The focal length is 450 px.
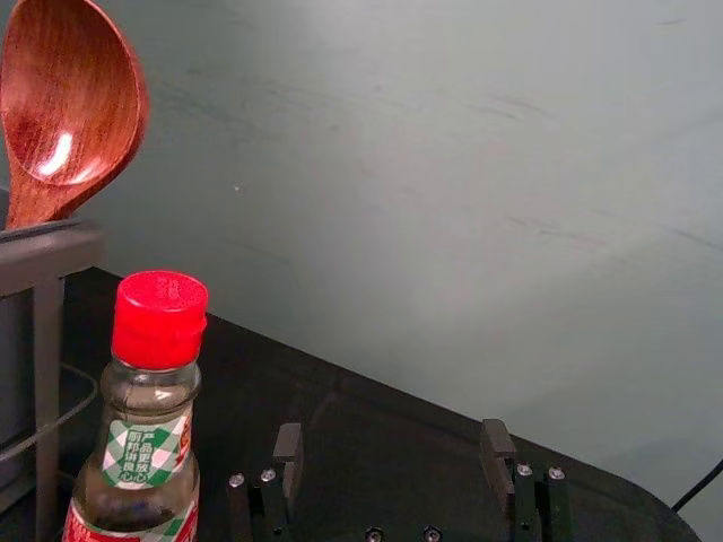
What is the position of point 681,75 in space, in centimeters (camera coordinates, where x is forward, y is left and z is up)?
(52.8, -38.4, 23.6)

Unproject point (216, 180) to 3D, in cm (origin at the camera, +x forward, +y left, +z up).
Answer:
(71.6, 23.3, 14.8)

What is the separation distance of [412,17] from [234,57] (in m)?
0.262

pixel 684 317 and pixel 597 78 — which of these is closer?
pixel 597 78

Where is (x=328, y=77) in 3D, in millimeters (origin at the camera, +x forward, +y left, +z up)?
(623, 46, 274)

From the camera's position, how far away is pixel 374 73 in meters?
0.608

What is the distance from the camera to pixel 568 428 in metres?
0.715

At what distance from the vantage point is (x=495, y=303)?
2.207 ft

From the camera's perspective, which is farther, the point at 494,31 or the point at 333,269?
the point at 333,269

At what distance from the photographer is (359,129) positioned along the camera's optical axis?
2.088 feet

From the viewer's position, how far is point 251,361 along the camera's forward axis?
0.449m

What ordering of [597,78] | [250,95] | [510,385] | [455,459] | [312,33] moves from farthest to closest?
[510,385] → [250,95] → [312,33] → [597,78] → [455,459]

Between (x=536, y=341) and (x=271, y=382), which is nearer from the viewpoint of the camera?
(x=271, y=382)

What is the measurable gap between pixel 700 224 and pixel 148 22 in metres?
0.825

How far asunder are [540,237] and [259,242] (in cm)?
43.5

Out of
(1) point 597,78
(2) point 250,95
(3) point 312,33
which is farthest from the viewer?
(2) point 250,95

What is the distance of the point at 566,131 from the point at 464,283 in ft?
0.820

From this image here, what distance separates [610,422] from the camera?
27.29 inches

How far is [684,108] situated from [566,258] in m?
0.225

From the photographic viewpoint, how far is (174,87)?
681 mm

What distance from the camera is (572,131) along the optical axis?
57.3 centimetres

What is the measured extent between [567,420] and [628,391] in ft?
0.337

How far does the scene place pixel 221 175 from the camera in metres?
0.711
